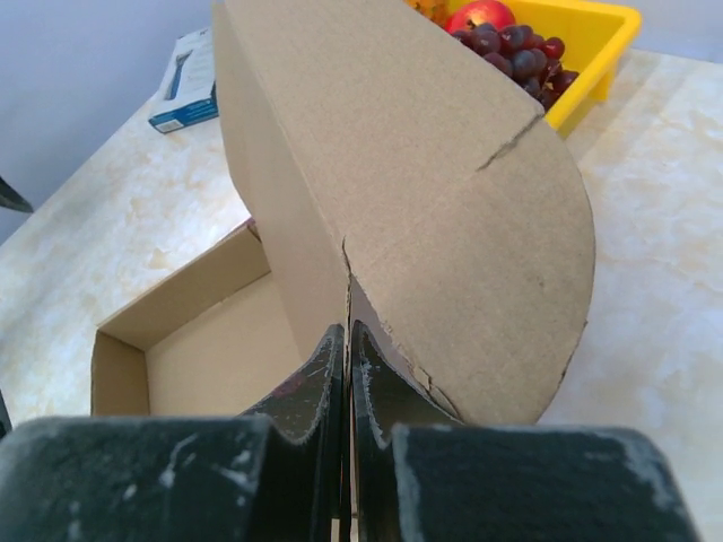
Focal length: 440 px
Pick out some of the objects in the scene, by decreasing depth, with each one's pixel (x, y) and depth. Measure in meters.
blue white box: [185, 97]; 0.622 m
yellow plastic basket: [595, 36]; 0.380 m
dark purple grape bunch: [529, 59]; 0.335 m

